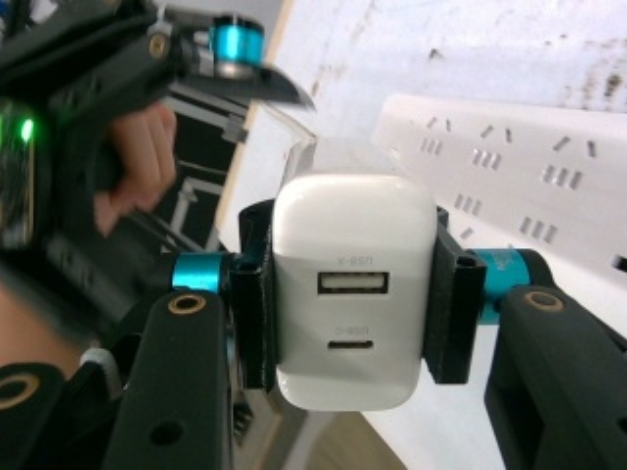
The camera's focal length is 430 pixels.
Give me the depth of the point at column 24, row 288. In centimeters, please.
=> 15 centimeters
distance from camera to the point at column 247, row 96 in centimeters?
=> 13 centimeters
How far away does the point at column 136, row 308 sit from the point where this was shot in centimeters?
=> 8 centimeters
hey which is further back, the point at column 257, row 427 or the point at column 586, row 89
=> The point at column 257, row 427
Work out how far the point at column 222, row 159 is from the camera's viewpoint. In centimeters, please.
=> 192 centimeters
how far is the point at column 586, row 89 from the point at column 394, row 316 in real life
In centimeters, please.
=> 20 centimeters
